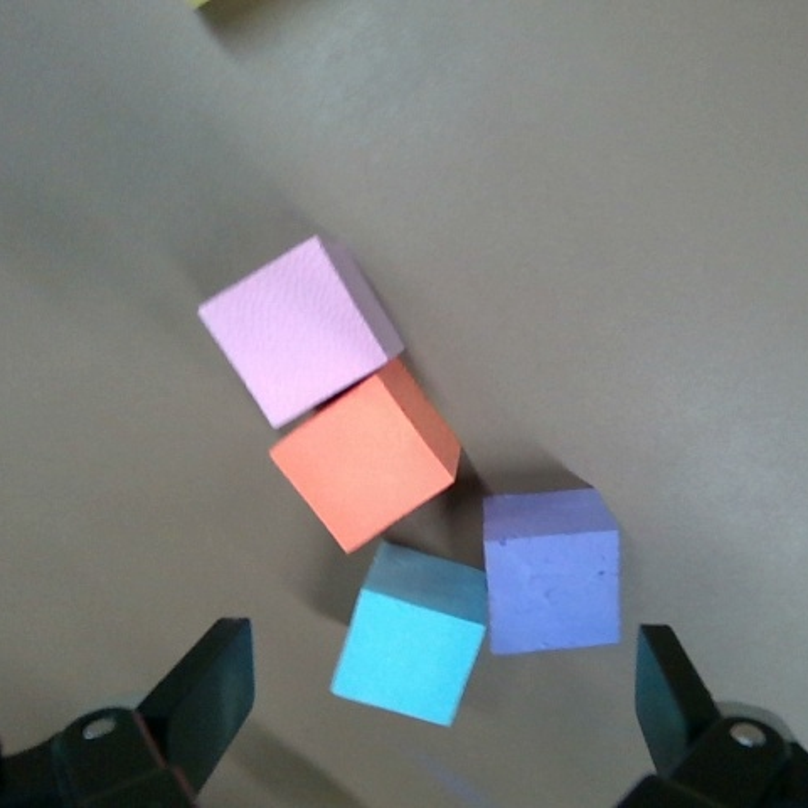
Query: What is the remaining forward travel for the fingers to reach the orange block seen at <374, 455> (mm)? Number only.
Result: 131
Query: Give me the side offset to the orange block seen at <374, 455>, measured from the fingertips. Answer in mm. Number only. Positive means right.
Result: -40
Query: Give the horizontal offset in the image from the fingertips to the purple block seen at <303, 329>. Answer in mm. Number only. Positive means right.
Result: -67
Query: you're the gripper. is the blue block seen at <411, 647> less than 300 millimeters from your fingertips? Yes or no?
Result: Yes
Query: Would the gripper still be short of the purple block seen at <303, 329> after advancing 260 millimeters in the direction it points? Yes or no?
Result: No
